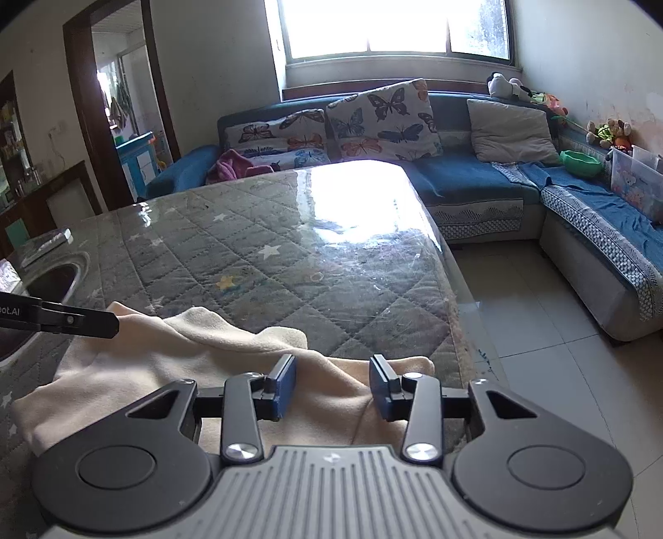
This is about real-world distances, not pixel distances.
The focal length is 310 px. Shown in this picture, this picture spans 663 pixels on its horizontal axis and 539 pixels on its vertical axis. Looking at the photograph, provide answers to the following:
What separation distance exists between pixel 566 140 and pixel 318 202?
6.924 feet

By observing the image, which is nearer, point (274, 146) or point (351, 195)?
point (351, 195)

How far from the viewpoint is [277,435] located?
0.135 metres

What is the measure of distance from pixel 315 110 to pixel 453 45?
5.450ft

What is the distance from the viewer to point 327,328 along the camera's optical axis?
22.9 centimetres

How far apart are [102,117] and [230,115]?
1.317 metres

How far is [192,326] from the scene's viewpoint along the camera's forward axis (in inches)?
8.17

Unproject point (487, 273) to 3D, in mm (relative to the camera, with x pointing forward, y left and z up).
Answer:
(1287, -713, 60)

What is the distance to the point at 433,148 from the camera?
1.610m

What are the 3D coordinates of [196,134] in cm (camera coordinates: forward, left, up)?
(181.6, 94.6, 106.5)

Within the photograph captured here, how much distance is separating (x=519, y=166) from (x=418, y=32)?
164.9 centimetres

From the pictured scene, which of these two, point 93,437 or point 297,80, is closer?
point 93,437

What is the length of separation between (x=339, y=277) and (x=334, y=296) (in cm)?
2.6

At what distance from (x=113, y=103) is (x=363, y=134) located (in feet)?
10.648

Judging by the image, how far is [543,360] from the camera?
0.887 m

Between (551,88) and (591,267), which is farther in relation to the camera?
(551,88)

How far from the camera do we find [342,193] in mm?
427

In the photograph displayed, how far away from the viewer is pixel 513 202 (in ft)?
4.049

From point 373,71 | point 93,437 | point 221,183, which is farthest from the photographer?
point 373,71

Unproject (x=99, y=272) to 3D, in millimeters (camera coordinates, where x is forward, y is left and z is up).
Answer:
(354, 337, 21)

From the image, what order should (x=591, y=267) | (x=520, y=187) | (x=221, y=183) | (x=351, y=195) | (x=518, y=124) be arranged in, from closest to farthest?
(x=351, y=195) → (x=221, y=183) → (x=591, y=267) → (x=520, y=187) → (x=518, y=124)

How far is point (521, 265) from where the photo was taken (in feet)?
4.246

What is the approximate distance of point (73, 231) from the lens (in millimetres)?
549
